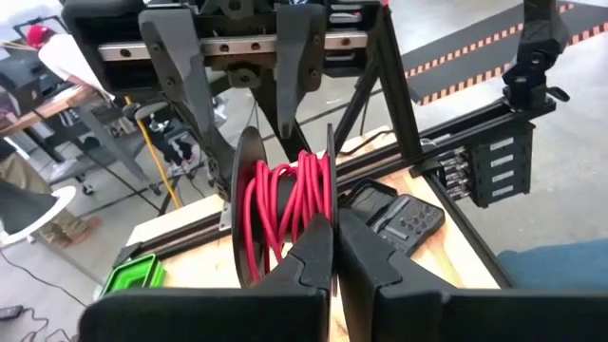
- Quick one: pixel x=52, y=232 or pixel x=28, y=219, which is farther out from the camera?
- That's pixel x=52, y=232.
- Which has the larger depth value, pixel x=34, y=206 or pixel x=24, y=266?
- It would be pixel x=24, y=266.
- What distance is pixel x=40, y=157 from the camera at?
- About 3.16 m.
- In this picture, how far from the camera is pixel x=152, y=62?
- It's 0.18 m away.
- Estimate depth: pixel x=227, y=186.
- Depth: 0.60 m.
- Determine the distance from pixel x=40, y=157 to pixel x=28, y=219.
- I get 2.09 m.
